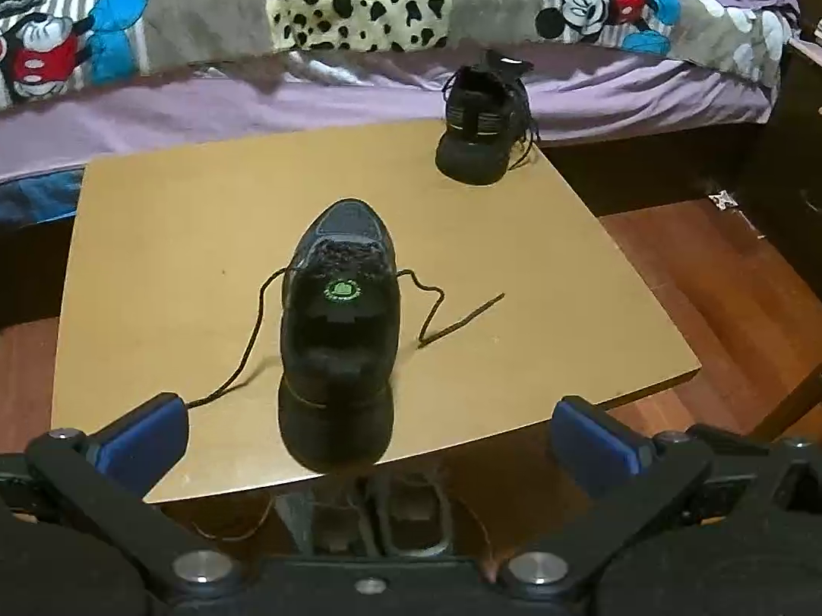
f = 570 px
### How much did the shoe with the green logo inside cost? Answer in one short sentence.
I can't tell its price from the photo.

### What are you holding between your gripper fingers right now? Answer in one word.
Nothing

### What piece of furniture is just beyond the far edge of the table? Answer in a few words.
A bed

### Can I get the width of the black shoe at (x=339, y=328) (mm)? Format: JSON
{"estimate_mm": 93}

